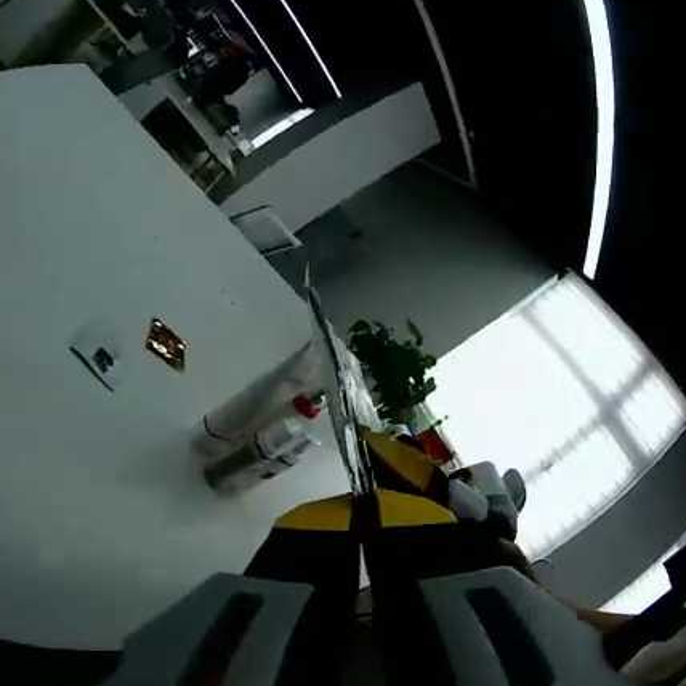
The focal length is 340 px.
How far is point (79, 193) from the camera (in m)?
0.343
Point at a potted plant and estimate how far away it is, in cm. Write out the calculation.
Pixel: (398, 366)
Opposite edges: (379, 322), (415, 404)
Span in the image = sqrt((415 - 379)**2 + (404 - 322)**2) = 90 px
Physical span ~ 31.3 cm
Distance = focal length * physical span / span in the image = 340 * 31.3 / 90 = 118.2 cm
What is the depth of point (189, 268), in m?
0.606
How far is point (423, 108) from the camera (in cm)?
264.1
